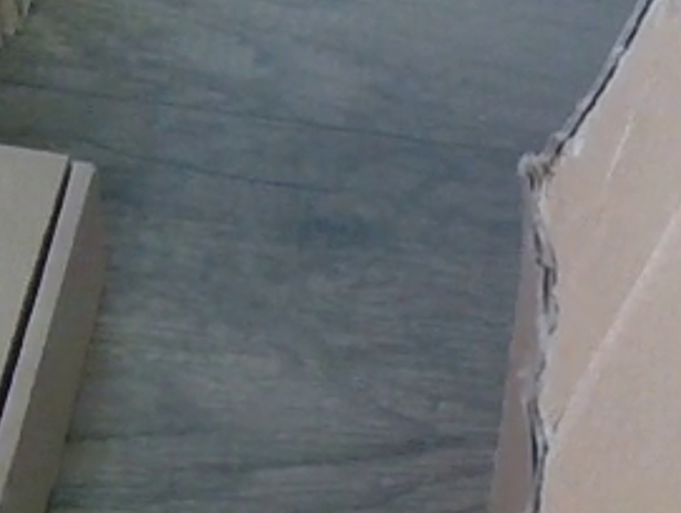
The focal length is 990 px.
Relative to the camera, the surface at (526, 6) sits at a depth of 46.2cm.
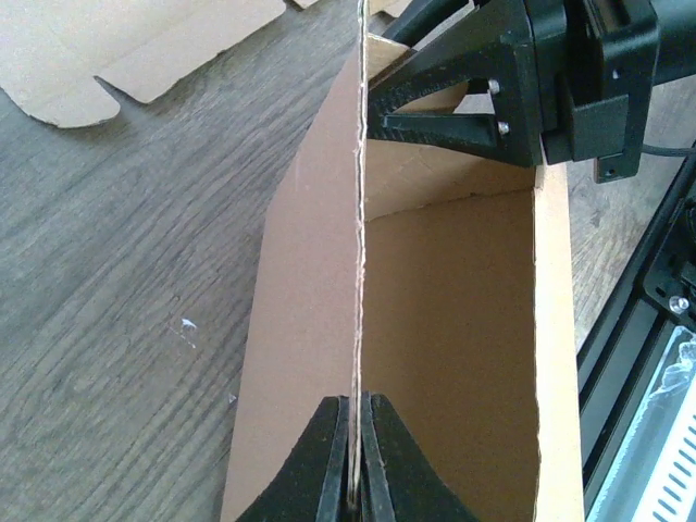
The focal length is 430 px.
Relative to the camera, the surface at (291, 133) sits at a depth of 36.8cm.
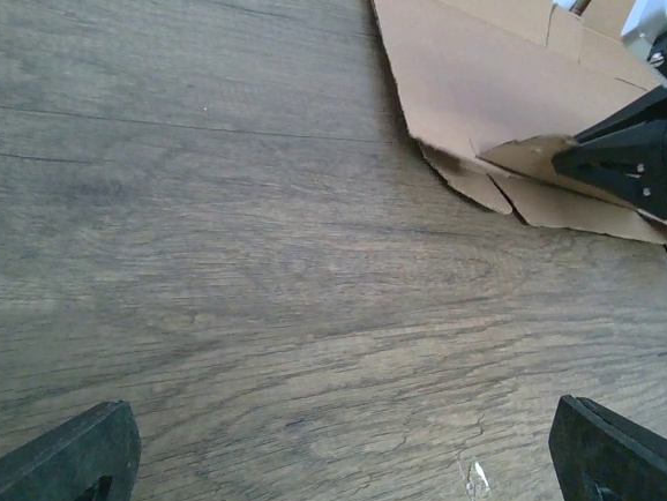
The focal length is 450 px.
Relative to the camera, the surface at (167, 95) sits at a depth of 27.1cm.
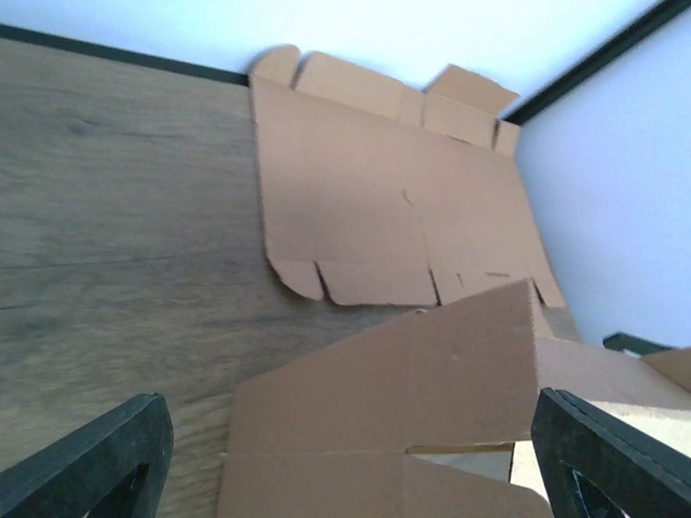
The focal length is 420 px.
Relative to the camera, the surface at (298, 198) sits at a depth of 51.3cm.
